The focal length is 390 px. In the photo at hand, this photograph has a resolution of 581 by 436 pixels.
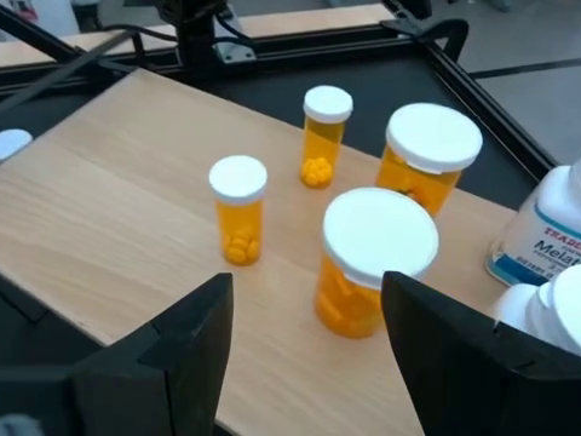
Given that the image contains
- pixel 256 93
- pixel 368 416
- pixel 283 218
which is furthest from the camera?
pixel 256 93

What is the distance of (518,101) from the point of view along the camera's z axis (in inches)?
81.90

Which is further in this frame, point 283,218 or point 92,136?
point 92,136

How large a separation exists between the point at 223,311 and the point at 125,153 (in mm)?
215

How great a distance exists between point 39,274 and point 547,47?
2.999m

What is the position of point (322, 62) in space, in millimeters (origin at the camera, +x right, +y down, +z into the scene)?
(50, -245, 623)

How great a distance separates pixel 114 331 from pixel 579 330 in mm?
186

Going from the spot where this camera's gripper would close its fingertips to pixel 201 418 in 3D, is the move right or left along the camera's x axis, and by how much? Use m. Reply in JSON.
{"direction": "left", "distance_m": 0.022}

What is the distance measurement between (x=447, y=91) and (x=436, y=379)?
59.9cm

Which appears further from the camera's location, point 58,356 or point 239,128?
point 58,356

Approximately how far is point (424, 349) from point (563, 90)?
8.600 ft

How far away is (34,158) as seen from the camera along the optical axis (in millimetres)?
258

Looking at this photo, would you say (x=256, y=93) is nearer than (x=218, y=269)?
No

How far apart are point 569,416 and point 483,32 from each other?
299.7cm

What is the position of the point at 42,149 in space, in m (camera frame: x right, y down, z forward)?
(-0.173, -0.048, 0.264)

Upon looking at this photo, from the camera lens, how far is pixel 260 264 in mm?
219

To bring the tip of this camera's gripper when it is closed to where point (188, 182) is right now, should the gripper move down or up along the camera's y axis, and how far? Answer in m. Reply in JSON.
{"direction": "up", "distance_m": 0.042}

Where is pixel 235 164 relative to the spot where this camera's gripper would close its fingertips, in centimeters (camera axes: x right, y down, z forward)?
(-3.0, -4.4, 7.2)

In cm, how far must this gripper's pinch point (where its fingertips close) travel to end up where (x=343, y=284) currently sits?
5.7

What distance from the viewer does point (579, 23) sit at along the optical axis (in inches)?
105.50

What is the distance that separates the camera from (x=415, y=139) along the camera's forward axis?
19.2cm

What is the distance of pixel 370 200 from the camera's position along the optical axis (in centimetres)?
16.6

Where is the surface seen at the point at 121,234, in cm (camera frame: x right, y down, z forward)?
(-9.9, 1.0, 22.4)

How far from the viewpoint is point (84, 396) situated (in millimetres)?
36

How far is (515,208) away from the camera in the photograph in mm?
459

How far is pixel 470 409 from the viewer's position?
0.069 m

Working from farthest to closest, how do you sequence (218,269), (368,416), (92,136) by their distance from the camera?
(92,136) → (218,269) → (368,416)
